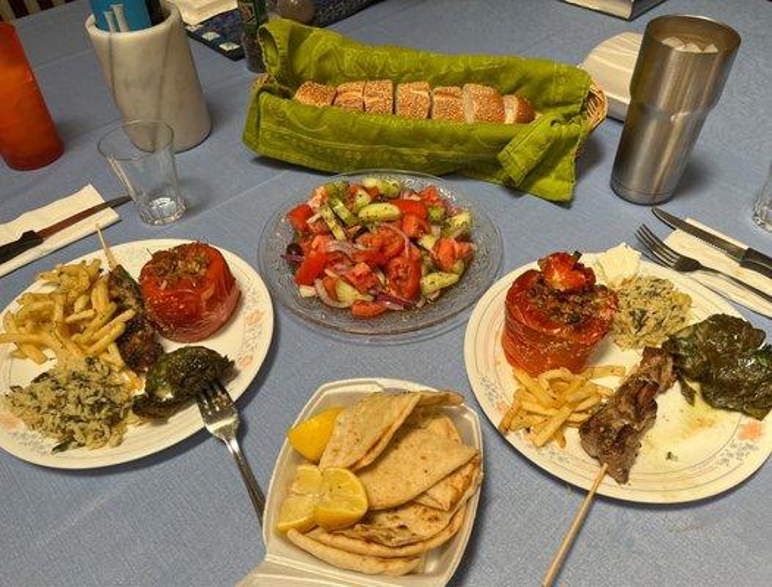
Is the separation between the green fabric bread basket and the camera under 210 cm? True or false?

True.

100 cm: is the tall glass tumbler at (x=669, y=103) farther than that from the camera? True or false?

False.

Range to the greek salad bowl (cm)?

81.5 cm.

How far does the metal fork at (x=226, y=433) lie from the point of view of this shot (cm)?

71.7 cm.

